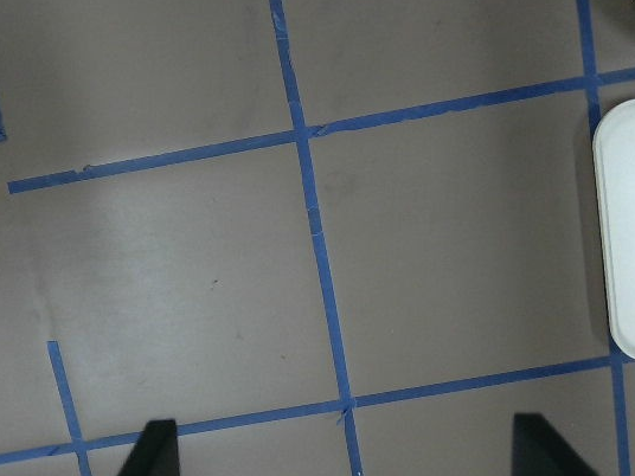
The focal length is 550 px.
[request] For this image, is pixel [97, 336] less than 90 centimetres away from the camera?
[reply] yes
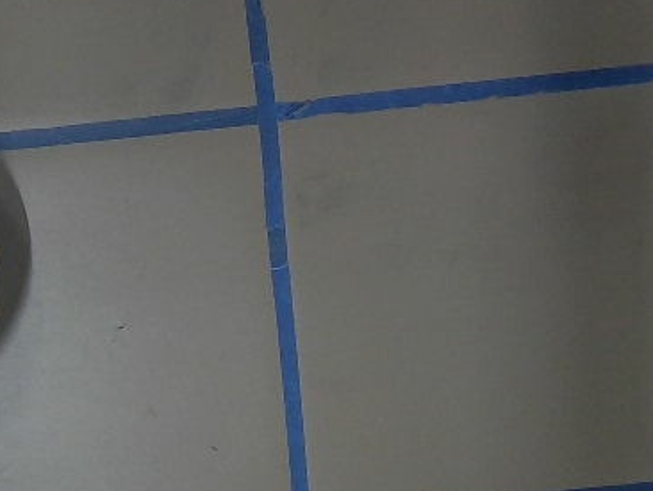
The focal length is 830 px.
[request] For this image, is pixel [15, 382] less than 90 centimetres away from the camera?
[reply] yes
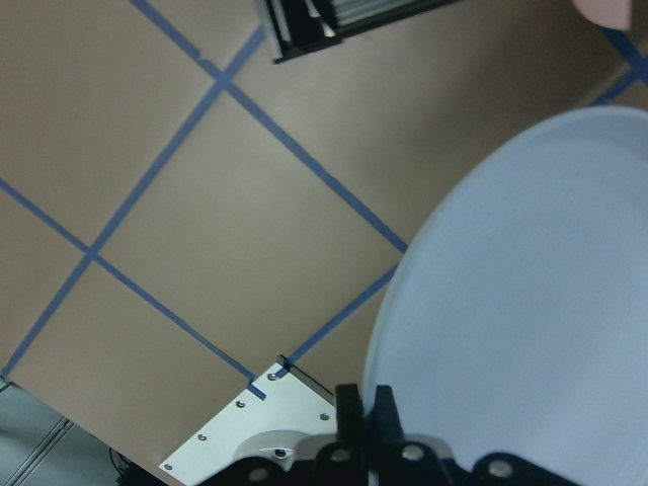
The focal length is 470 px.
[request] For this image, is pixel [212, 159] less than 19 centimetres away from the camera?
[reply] no
